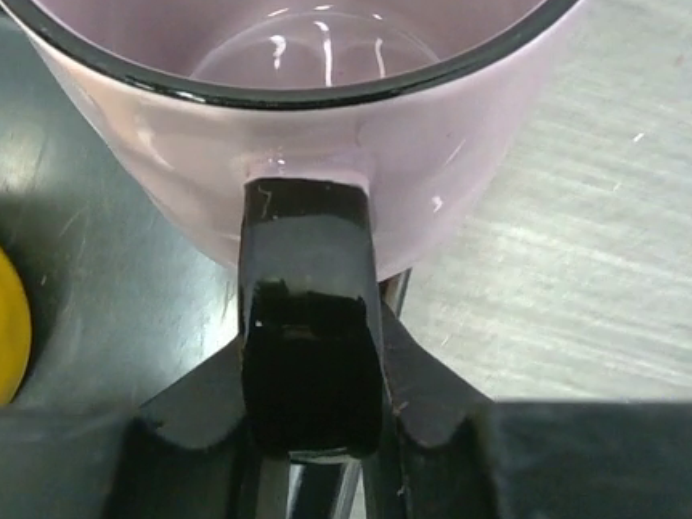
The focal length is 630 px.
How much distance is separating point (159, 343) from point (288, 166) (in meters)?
0.148

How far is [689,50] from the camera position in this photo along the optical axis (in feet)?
0.685

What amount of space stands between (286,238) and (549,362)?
0.554 feet

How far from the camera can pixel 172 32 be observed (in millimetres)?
136

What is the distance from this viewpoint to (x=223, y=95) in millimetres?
69

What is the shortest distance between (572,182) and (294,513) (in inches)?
5.70

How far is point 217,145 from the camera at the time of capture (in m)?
0.076

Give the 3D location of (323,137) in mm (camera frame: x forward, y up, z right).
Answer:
(74, 14, -3)

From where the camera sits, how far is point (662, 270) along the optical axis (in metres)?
0.217

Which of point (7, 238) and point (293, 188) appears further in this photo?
point (7, 238)

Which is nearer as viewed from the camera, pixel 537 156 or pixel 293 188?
pixel 293 188

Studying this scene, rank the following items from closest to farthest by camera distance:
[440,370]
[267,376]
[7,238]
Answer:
[267,376]
[440,370]
[7,238]

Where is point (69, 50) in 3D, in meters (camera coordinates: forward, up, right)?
(0.072, 0.024, -0.032)

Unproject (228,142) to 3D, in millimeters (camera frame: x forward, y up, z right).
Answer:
(75, 14, -14)

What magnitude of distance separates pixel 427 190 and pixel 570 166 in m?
0.134

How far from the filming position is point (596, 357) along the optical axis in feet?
0.720

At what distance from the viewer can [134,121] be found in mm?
78

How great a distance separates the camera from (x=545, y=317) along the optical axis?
0.217 m

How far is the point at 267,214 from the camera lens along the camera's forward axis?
75 mm

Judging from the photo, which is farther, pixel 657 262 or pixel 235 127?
pixel 657 262

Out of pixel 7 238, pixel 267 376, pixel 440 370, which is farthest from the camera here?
pixel 7 238
